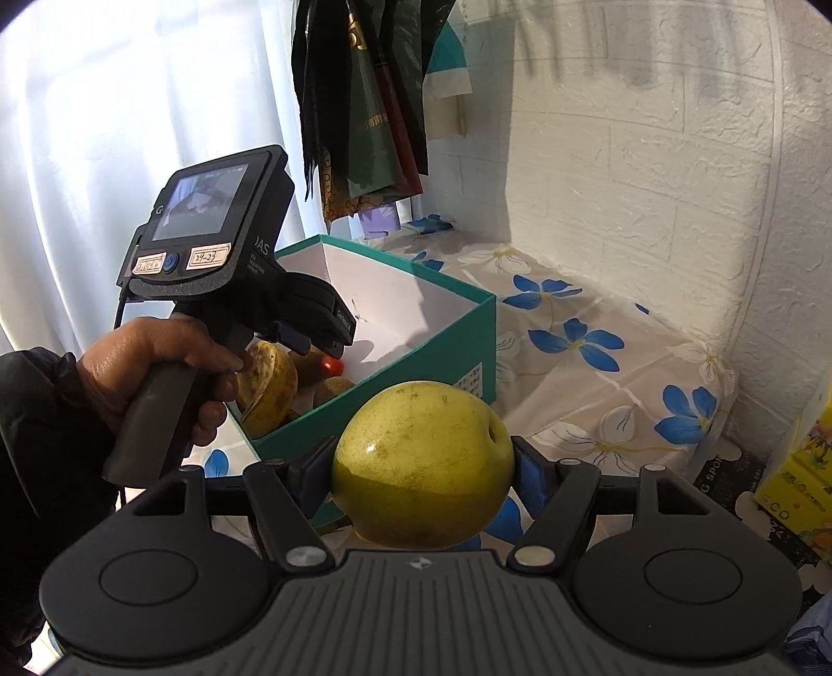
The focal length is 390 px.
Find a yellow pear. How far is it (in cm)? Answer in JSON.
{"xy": [423, 463], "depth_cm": 10.2}
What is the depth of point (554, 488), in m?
0.090
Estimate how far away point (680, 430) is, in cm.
28.9
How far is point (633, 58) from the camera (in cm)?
28.5
